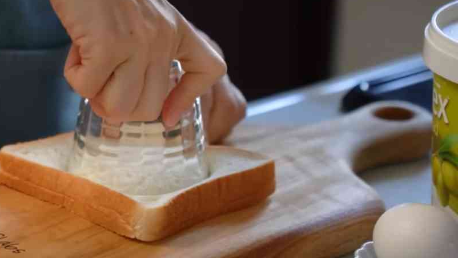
the clear drinking glass at <141, 151>_width: 8.2 cm
